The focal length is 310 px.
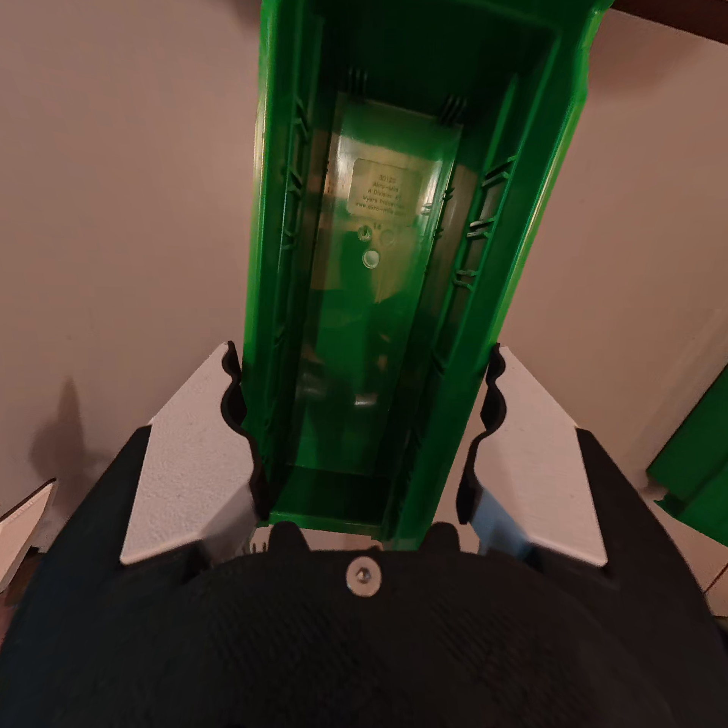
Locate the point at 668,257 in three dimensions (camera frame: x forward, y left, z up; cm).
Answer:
(26.6, -26.5, 9.3)

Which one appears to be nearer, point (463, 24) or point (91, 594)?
point (91, 594)

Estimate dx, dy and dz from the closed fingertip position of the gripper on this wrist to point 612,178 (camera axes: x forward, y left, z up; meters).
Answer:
(0.091, -0.199, 0.134)

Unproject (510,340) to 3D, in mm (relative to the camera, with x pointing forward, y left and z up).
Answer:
(287, -137, 22)

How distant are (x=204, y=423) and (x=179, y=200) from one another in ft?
0.768

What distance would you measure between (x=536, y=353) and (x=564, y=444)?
245mm

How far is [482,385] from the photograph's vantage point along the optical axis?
302 millimetres

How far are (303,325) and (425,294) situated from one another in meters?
0.083

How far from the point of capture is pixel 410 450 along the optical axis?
0.184 m

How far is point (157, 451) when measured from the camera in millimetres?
75

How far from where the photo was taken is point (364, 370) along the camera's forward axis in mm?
221

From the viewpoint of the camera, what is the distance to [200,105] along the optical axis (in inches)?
8.61

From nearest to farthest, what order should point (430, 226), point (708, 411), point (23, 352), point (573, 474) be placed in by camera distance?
point (573, 474) → point (430, 226) → point (23, 352) → point (708, 411)

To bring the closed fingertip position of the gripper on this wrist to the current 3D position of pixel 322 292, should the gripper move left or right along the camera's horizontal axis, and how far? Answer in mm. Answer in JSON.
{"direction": "left", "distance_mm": 27}

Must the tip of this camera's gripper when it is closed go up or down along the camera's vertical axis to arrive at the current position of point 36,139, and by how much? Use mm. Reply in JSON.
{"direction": "up", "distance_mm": 148}

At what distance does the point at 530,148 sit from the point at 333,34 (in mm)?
100

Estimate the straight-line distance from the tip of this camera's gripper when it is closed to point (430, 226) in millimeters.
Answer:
88

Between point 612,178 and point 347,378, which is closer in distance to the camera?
point 347,378

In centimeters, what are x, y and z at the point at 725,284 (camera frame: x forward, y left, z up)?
(27.7, -32.7, 7.2)

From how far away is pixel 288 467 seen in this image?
0.246 m

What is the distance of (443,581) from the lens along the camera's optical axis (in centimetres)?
4.9

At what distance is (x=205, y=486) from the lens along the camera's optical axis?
6.8 centimetres

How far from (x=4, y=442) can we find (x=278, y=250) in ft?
1.263

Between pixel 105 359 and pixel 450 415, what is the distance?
1.015 ft

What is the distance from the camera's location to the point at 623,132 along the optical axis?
233 mm

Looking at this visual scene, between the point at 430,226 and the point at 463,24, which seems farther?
the point at 430,226

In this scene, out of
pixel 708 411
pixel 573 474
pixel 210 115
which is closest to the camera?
pixel 573 474
